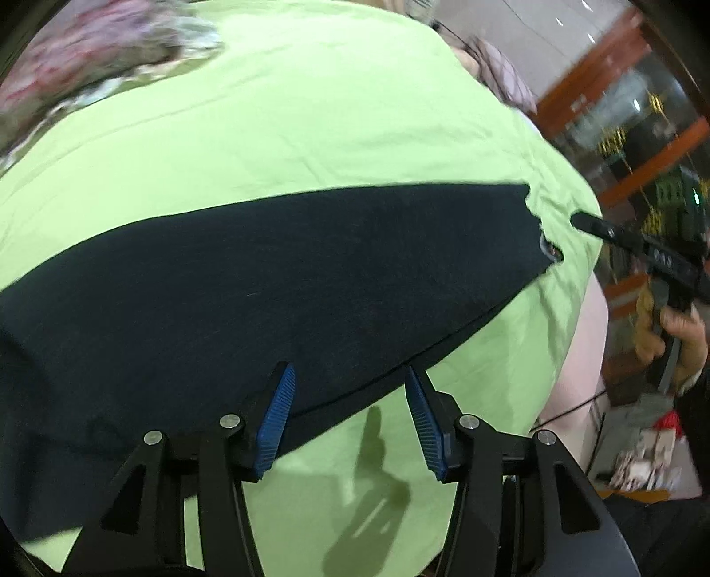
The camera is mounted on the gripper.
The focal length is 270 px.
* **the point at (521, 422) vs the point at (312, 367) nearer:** point at (312, 367)
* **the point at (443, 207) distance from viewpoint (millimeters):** 200
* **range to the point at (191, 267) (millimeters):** 128
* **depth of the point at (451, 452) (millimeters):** 64
